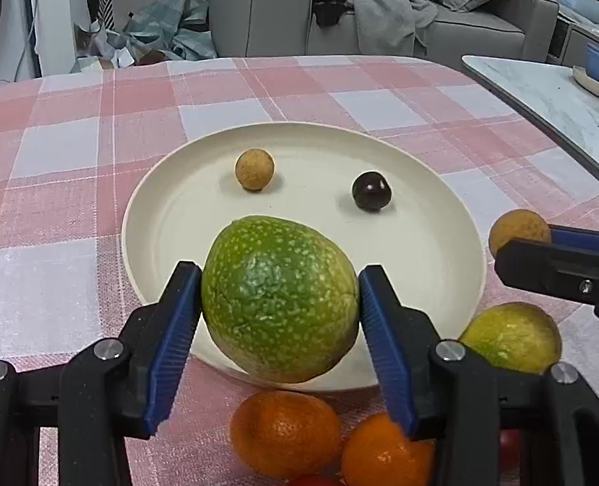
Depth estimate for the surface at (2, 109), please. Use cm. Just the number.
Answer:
30
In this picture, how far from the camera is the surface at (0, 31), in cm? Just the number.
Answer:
80
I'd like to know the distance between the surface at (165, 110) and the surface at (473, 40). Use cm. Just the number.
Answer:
127
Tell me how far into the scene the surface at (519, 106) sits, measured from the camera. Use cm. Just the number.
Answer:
67
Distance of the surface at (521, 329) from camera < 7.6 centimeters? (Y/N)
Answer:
N
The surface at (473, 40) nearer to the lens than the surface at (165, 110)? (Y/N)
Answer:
N
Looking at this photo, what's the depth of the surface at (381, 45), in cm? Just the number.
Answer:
106
